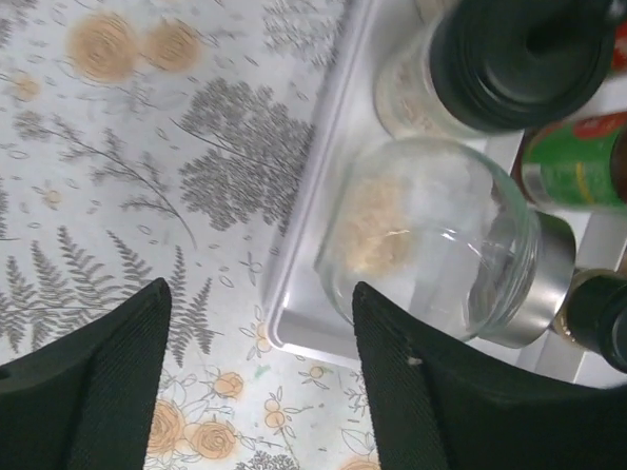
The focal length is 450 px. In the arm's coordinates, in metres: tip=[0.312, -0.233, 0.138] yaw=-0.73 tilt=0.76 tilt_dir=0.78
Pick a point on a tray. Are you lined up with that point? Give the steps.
Tray: pixel (309, 330)
Spot straight below the gripper: (253, 240)
Error right in the image: about 0.035 m
Error up in the image: about -0.057 m
Image right, in the arm's axes = (cos(yaw), sin(yaw)) = (cos(-0.73), sin(-0.73)) = (0.745, -0.667)
Image up, in the arm's axes = (-sin(yaw), cos(yaw)) = (0.667, 0.745)
Move = error right * image right + error up * image up = 0.035 * (0.745, -0.667) + (-0.057) * (0.667, 0.745) = (-0.012, -0.066) m
New position = tip + move = (0.312, -0.233) + (-0.012, -0.066) = (0.300, -0.299) m
Length of the move = sqrt((-0.012)^2 + (-0.066)^2) = 0.067 m
Lined up (within 0.02 m)? 0.067 >= 0.02, so no
